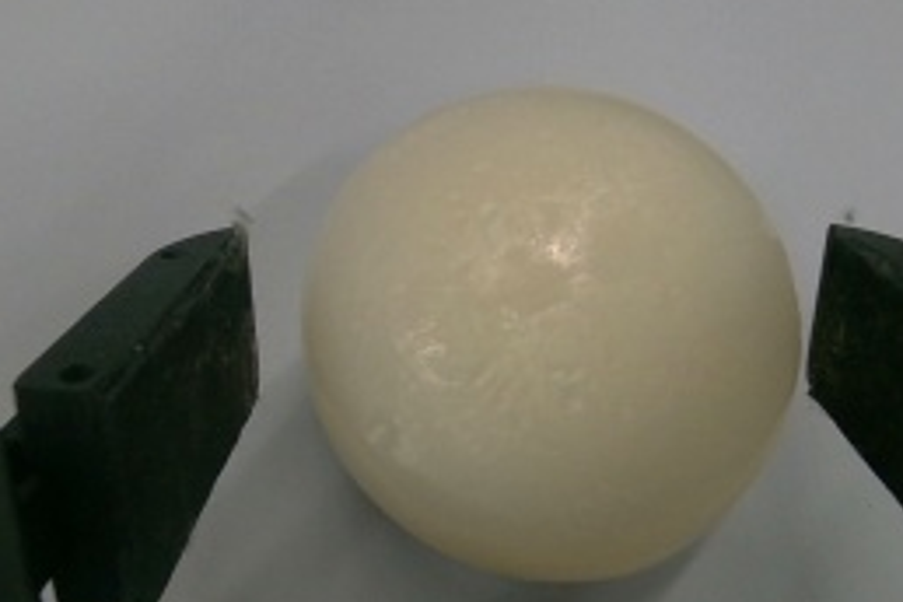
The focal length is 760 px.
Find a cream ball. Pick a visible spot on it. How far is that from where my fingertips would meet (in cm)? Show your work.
Where the fingertips would meet: at (520, 278), depth ≈ 11.4 cm
Cream ball: at (554, 313), depth ≈ 8.9 cm
Ahead = object depth - fingertip depth = 8.9 - 11.4 = -2.5 cm
Right of the fingertips ≈ 0.2 cm
Down from the fingertips ≈ 0.2 cm
Straight-line distance = sqrt(ahead^2 + right^2 + down^2) = sqrt((-2.5)^2 + 0.2^2 + 0.2^2) = 2.5 cm
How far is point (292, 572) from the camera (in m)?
0.112
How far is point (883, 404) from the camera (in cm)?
8.4
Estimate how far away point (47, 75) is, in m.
0.147
